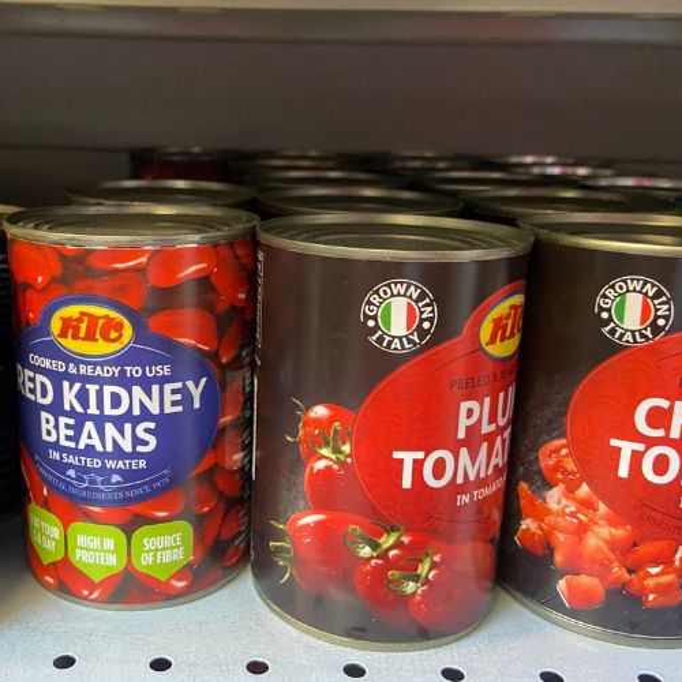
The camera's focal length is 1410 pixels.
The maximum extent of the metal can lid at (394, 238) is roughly 7.5cm.
